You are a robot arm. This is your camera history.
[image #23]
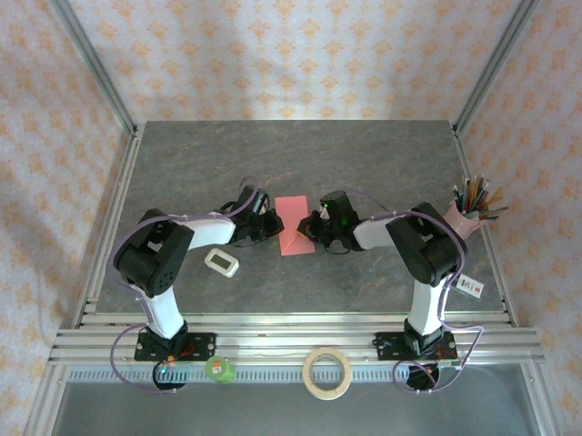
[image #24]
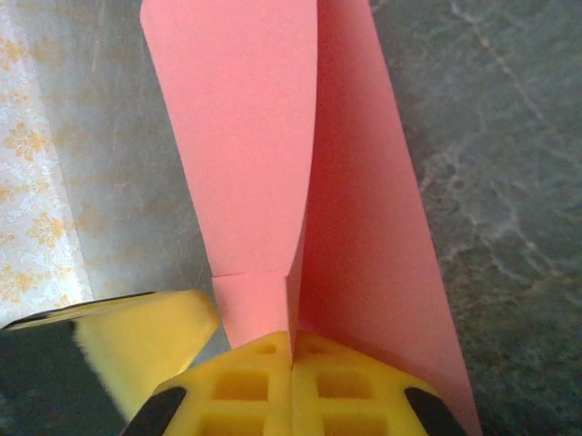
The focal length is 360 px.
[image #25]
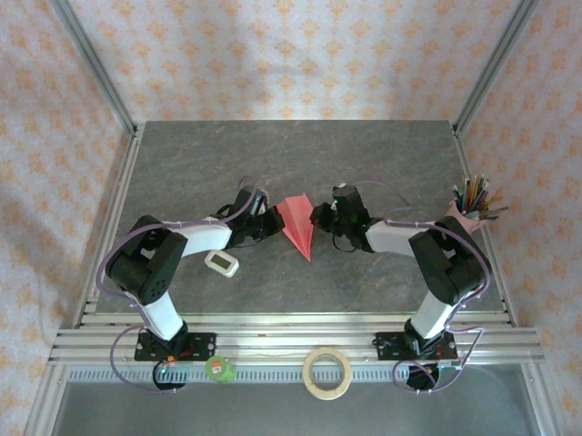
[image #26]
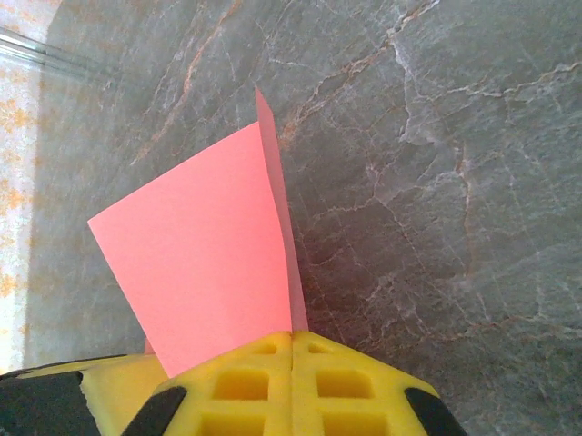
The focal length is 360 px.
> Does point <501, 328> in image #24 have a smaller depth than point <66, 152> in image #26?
yep
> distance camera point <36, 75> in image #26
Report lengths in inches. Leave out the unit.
24.2
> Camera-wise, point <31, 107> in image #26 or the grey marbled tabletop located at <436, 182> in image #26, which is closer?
grey marbled tabletop located at <436, 182> in image #26
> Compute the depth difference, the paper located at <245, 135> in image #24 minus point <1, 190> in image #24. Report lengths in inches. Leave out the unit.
-17.2
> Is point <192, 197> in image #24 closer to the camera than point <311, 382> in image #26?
nope
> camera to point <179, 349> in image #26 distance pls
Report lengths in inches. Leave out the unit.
5.5
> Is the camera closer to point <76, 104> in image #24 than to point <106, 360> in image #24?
nope
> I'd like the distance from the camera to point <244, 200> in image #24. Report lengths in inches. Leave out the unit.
4.4
